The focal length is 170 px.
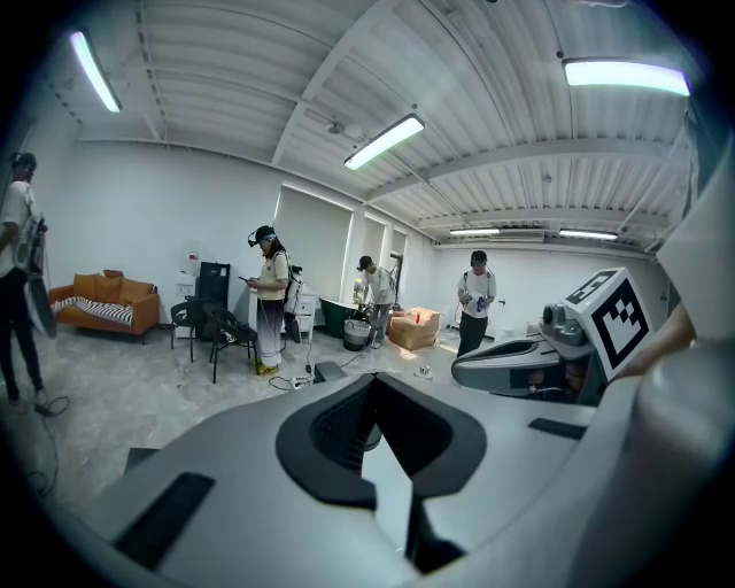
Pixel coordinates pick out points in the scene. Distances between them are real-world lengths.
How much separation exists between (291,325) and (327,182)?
8.019ft

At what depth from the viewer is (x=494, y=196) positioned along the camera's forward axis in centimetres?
241.4

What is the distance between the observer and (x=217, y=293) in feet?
5.88

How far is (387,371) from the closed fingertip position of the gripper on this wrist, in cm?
217.0

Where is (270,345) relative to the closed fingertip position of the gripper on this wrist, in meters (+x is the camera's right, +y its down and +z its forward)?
(-0.958, 0.468, 1.389)

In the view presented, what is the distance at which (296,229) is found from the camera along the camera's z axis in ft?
9.15

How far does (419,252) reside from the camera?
4726 millimetres

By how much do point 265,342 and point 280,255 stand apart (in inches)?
33.18

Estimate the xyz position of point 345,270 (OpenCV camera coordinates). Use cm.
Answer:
(-49.5, -42.3, 351.1)

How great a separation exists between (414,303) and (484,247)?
243.1 cm

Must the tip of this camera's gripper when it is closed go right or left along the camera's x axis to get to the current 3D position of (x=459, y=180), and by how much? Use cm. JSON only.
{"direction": "right", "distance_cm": 142.0}

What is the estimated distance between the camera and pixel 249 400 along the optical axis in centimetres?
112.0

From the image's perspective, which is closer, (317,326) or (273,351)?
(273,351)

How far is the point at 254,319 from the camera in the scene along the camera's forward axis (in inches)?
80.02

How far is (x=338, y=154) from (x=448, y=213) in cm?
265.0

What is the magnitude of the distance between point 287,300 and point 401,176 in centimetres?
254.7

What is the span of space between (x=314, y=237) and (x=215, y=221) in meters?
1.64

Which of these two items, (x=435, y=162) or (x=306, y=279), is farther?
(x=306, y=279)

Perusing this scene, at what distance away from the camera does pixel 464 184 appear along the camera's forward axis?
2344 mm

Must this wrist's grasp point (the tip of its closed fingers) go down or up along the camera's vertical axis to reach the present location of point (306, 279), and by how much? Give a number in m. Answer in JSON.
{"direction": "up", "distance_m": 0.260}

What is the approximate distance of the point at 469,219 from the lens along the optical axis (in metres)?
3.26

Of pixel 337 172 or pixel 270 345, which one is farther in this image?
pixel 337 172

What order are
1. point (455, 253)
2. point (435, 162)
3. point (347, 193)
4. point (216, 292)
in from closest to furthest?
point (216, 292)
point (435, 162)
point (347, 193)
point (455, 253)

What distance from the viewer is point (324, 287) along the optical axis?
3.30 m

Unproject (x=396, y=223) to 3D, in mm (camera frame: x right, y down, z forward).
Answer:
(692, -1710, 4178)

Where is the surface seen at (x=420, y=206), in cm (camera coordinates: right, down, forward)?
(111.8, -184.4, 346.1)

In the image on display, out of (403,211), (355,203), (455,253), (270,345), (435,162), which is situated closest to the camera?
(270,345)
